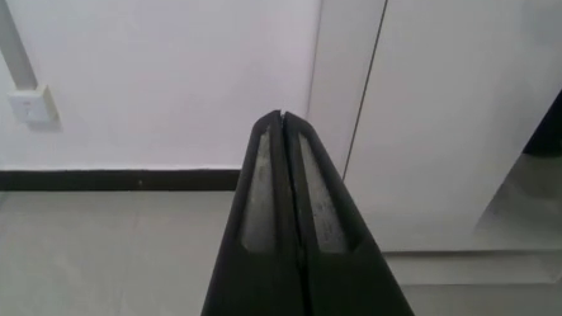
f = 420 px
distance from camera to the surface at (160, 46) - 60.0 cm
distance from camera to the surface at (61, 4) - 54.4 cm
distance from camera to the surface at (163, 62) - 61.7 cm
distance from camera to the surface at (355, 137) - 46.0 cm
